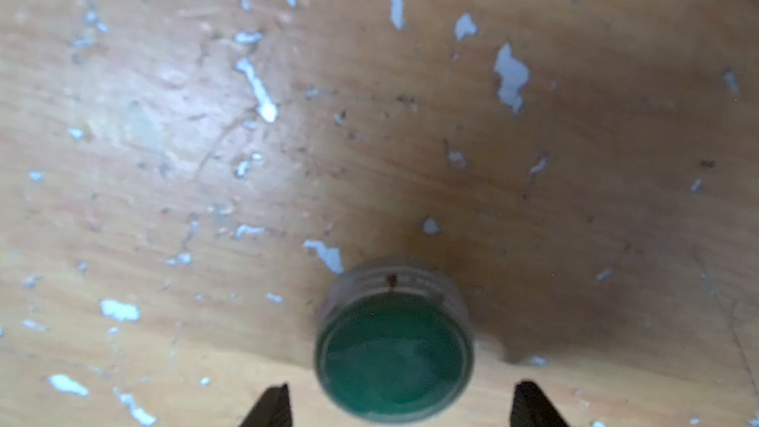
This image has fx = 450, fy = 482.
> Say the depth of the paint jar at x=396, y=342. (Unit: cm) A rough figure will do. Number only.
8
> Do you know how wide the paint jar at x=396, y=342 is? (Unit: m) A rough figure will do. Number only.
0.03
